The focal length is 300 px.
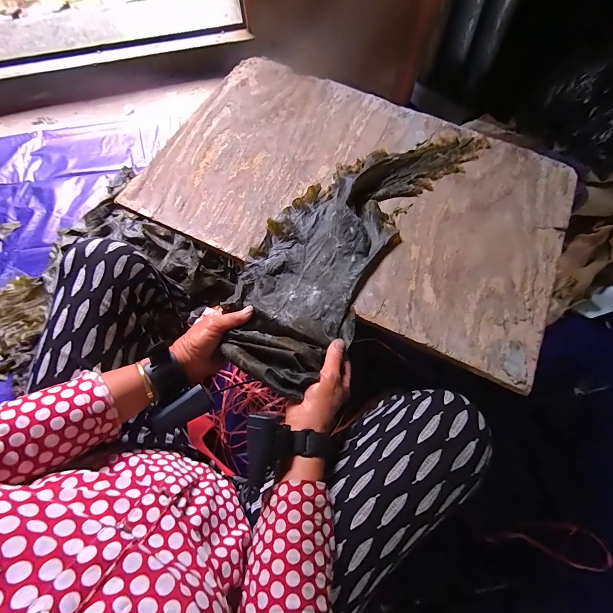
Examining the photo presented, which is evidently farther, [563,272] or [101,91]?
[101,91]

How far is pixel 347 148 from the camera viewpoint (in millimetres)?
562

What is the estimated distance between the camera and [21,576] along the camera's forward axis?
17.3cm

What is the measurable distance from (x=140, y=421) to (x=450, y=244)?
0.529 m

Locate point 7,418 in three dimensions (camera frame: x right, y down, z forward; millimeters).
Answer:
(-274, 103, 276)

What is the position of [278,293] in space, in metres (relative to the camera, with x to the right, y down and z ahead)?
(-0.042, -0.020, 0.452)

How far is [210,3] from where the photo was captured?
1229mm

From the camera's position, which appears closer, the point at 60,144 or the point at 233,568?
the point at 233,568

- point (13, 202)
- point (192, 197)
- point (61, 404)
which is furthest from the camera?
point (13, 202)

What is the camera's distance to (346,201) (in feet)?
1.567

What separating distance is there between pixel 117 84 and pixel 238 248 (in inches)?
48.91

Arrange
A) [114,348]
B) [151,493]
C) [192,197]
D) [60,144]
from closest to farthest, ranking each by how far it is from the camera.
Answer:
[151,493]
[114,348]
[192,197]
[60,144]

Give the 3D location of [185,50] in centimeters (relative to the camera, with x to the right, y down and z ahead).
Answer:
(-47.9, -101.5, 119.0)

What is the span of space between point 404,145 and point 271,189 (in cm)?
26.4

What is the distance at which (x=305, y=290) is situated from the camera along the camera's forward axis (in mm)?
452

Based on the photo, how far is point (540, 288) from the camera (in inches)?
18.03

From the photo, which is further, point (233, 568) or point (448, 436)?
point (448, 436)

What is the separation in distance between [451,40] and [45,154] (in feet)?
4.882

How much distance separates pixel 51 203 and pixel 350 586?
51.60 inches

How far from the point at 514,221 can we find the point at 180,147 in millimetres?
610

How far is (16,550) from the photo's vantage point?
0.183 metres

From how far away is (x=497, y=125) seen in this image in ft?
2.805

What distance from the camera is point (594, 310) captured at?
837 millimetres
